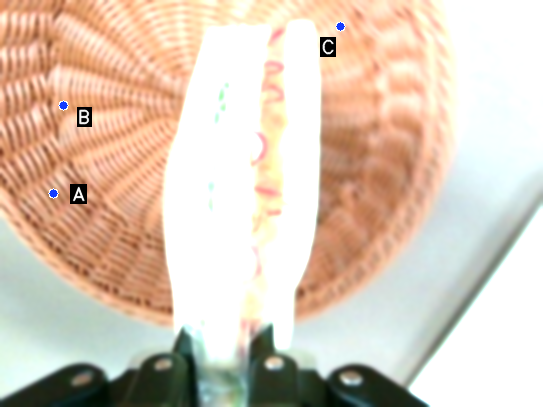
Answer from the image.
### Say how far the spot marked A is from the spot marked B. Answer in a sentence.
In the real scene, the spot marked A and the spot marked B are separated by 6cm, point to point.

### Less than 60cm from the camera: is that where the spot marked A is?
Yes.

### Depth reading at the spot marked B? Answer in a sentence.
The photo places the spot marked B at a depth of 31cm.

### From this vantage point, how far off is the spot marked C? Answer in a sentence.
The estimated depth of the spot marked C from the camera is 27cm.

